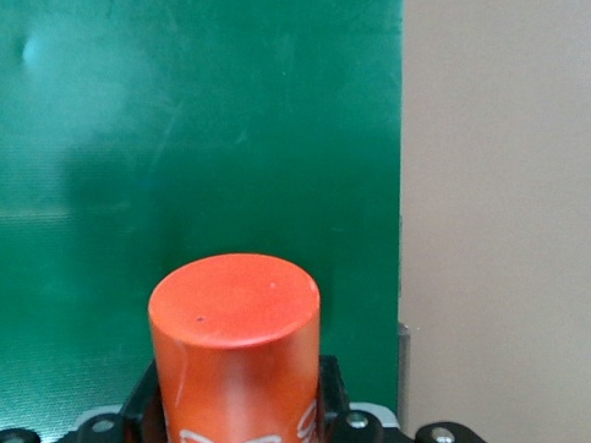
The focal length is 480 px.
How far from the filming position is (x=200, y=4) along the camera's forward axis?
0.503ft

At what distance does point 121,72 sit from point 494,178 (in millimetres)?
207

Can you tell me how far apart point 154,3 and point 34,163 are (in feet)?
0.21

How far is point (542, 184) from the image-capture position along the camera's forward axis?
0.908ft

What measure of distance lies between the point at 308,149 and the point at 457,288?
5.83 inches

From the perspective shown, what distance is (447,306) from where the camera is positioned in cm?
27.1

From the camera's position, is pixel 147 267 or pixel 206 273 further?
pixel 147 267

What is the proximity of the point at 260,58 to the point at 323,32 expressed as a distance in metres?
0.02

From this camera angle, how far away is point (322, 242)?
0.17 meters

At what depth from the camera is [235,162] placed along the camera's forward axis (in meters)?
0.16

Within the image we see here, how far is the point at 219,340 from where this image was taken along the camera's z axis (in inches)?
4.22

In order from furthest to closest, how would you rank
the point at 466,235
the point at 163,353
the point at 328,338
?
the point at 466,235
the point at 328,338
the point at 163,353

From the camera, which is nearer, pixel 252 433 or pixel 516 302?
pixel 252 433

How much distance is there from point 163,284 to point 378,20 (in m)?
0.12

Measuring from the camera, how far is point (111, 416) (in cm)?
11.8

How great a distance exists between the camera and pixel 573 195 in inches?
11.13

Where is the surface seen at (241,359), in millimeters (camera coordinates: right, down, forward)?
(-12, 31, 108)

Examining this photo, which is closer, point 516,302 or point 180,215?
point 180,215

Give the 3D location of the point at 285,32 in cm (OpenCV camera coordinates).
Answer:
(-0.3, -6.5, 16.0)

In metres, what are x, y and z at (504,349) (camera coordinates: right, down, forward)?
(0.122, 0.074, 0.284)

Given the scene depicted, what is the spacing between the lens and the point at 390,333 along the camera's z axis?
0.18 meters

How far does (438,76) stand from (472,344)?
0.15 meters

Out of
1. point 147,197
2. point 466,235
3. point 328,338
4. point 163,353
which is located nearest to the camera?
point 163,353
